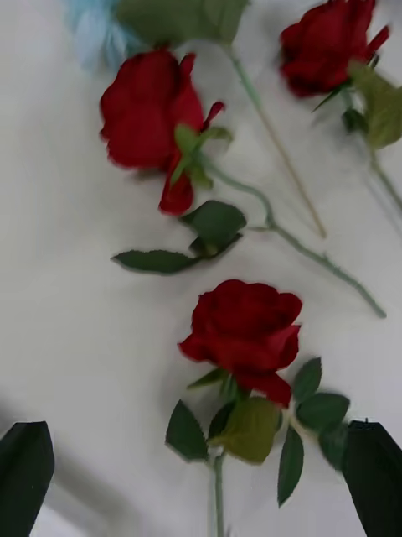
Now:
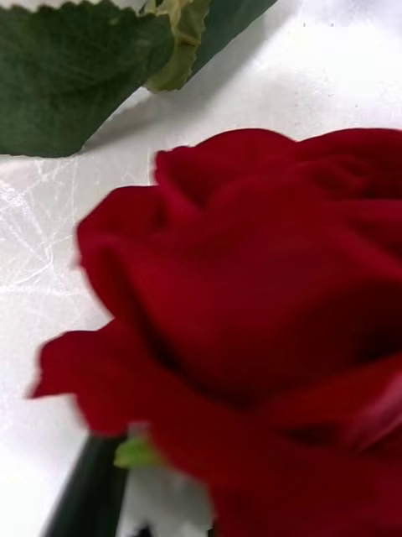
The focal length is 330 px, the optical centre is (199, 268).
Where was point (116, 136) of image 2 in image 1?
[184, 271]
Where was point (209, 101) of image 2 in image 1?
[215, 263]
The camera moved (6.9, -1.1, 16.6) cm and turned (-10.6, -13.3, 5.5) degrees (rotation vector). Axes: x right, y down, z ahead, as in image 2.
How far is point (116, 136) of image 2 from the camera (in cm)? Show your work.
Match in image 1: (184, 271)
Lens distortion: small
With the camera's turn undone = (184, 271) rotated by (10.6, 13.3, -5.5) degrees = (259, 206)
Parallax in x = 259 - 116 = 143 px
Pixels from centre = 259 - 199 = 60 px
Depth = (focal length × move right - pixels from centre × move ahead) / parallax = (330 × 6.9 - 60 × 16.6) / 143 = (2277 - 996) / 143 = 1281 / 143 = 9.0 cm
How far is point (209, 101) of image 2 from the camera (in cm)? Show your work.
Match in image 1: (215, 263)
Lens distortion: small
With the camera's turn undone = (215, 263) rotated by (10.6, 13.3, -5.5) degrees = (292, 194)
Parallax in y = 194 - 101 = 93 px
Pixels from centre = 194 - 268 = -74 px
Depth = (focal length × move down - pixels from centre × move ahead) / parallax = (330 × (-1.1) - (-74) × 16.6) / 93 = (-363 - (-1228.4)) / 93 = 865.4 / 93 = 9.3 cm
